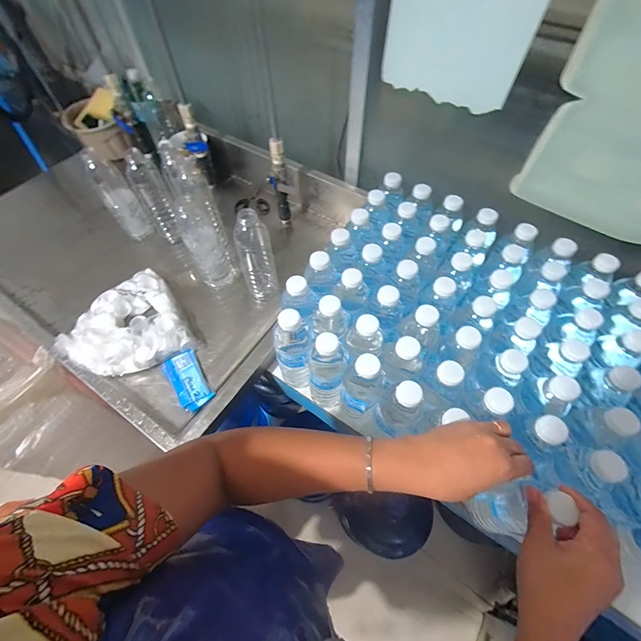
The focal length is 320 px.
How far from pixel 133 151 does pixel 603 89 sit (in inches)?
28.74

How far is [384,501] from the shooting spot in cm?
84.9

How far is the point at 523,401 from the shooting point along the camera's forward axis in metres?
0.445

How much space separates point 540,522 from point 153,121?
1055 mm

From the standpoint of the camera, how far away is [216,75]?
2.518ft

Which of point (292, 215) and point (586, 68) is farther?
point (292, 215)

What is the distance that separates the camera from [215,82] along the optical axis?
775mm

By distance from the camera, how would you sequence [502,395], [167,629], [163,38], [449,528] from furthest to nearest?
[449,528] > [163,38] > [502,395] > [167,629]

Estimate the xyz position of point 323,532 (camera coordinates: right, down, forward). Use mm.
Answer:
(11, 792, 1210)

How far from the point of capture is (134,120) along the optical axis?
81.1 centimetres

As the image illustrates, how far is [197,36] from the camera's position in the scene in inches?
26.73

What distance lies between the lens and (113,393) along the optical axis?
0.566 metres

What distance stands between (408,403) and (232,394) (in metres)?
0.315

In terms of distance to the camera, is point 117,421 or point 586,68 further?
point 117,421

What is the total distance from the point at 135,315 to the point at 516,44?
2.463 ft

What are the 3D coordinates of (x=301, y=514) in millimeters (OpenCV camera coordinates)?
(-69, 715, 1192)

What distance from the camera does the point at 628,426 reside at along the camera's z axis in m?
0.375

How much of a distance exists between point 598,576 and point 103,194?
0.933 metres

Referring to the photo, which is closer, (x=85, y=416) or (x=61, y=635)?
(x=61, y=635)

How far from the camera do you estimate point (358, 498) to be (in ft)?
3.051

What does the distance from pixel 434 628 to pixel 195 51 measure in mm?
1642

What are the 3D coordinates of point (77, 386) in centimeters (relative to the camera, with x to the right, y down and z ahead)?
(-61.3, 16.7, 81.5)

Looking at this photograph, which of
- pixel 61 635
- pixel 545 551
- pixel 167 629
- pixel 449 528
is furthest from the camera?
pixel 449 528
